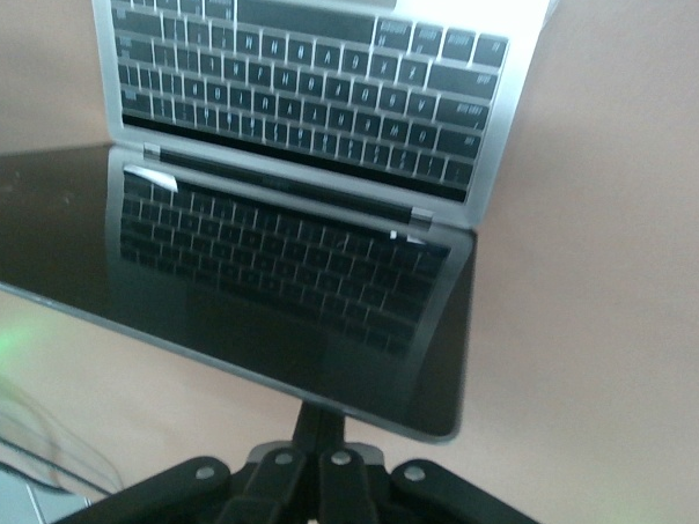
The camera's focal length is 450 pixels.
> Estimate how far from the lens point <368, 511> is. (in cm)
approx. 9.0 cm
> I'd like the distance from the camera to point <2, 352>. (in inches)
approx. 22.2 in
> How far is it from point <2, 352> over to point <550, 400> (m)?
approx. 0.633 m
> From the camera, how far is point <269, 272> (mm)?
approx. 220 mm
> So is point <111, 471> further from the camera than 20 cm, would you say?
yes
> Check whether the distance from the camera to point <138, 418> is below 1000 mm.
yes
